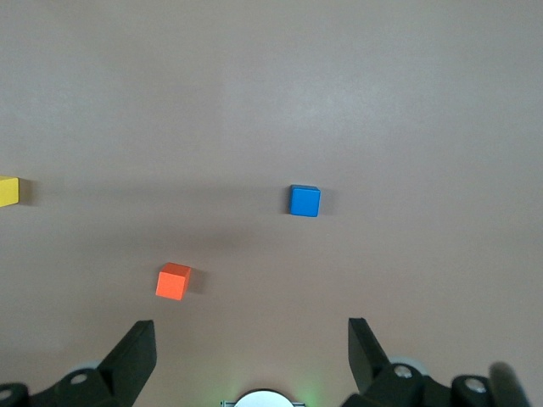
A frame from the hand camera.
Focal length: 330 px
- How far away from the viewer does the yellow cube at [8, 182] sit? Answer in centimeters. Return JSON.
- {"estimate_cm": 60.0}
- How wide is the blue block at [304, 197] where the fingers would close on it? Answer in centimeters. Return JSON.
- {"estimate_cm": 5.0}
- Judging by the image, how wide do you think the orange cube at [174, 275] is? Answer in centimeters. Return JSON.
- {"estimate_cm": 5.5}
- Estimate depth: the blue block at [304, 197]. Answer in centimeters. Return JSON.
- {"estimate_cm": 58.8}
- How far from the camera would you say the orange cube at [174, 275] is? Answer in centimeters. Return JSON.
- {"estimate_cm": 62.0}
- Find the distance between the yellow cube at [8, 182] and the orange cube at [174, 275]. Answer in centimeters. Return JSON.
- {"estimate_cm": 34.9}
